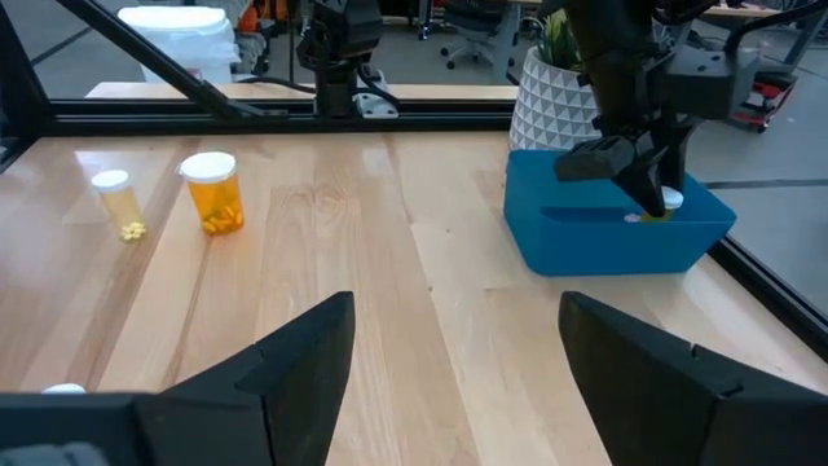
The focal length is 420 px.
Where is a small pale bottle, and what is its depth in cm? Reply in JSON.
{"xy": [110, 181], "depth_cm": 34.2}
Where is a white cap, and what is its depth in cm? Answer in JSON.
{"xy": [208, 167], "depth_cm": 36.2}
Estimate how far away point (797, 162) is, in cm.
255.2
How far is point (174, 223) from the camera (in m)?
0.402
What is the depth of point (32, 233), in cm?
37.5
